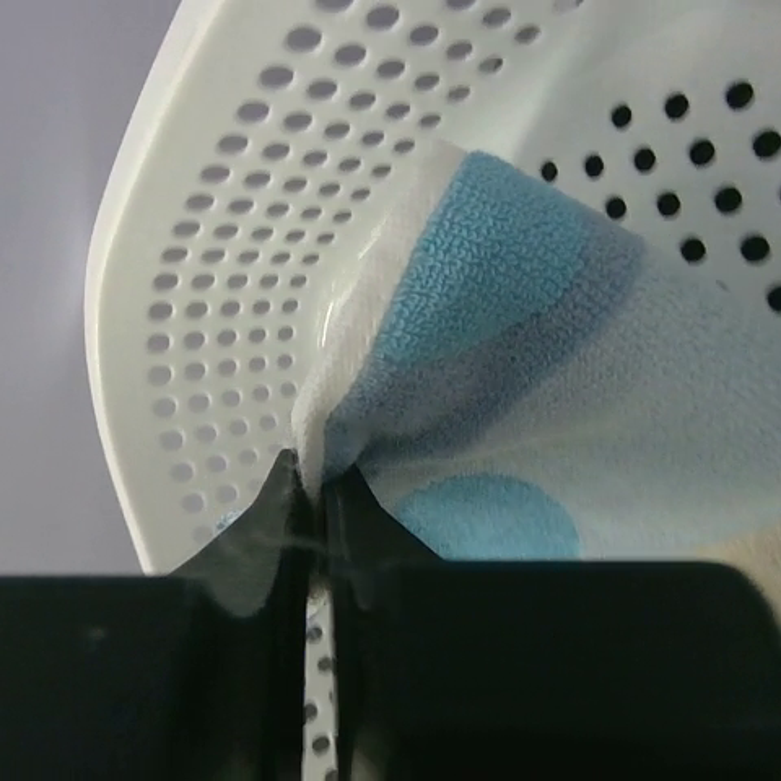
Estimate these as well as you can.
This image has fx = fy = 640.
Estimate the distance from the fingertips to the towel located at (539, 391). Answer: 5.3 cm
